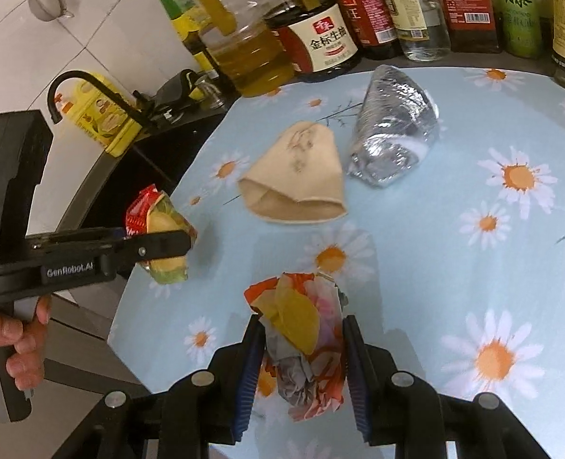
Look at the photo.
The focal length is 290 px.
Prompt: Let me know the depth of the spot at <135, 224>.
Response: 18.7 cm

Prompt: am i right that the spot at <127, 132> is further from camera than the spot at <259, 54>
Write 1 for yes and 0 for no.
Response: 1

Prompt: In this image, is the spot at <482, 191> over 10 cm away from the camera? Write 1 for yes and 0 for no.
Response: 1

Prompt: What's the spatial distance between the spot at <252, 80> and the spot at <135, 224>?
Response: 31.9 cm

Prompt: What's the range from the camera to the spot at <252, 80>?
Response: 40.7 cm

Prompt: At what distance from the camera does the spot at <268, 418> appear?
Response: 16.8 cm

